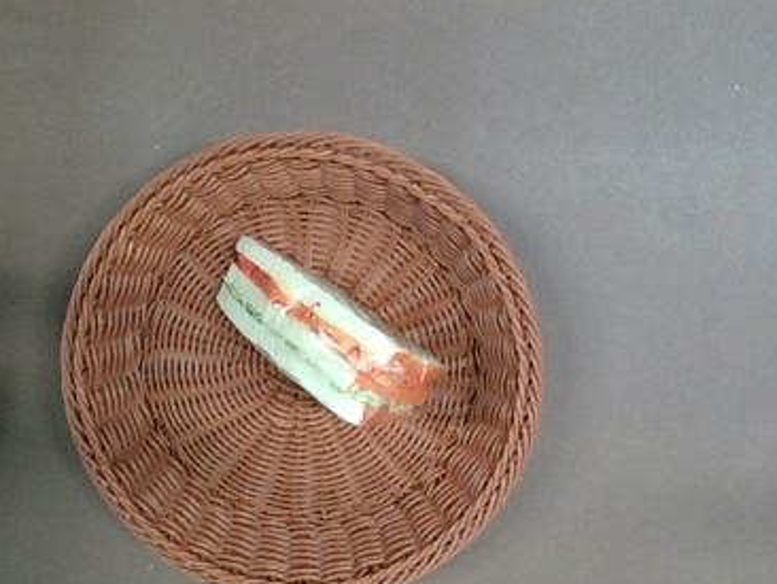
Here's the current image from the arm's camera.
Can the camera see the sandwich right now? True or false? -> true
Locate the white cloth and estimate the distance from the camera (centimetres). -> I don't see the white cloth anywhere in the frame.
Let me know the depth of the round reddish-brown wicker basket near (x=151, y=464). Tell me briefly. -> The camera is separated from the round reddish-brown wicker basket near (x=151, y=464) by 53.6 cm.
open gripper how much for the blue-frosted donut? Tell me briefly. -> No blue-frosted donut in view, so I can't say.
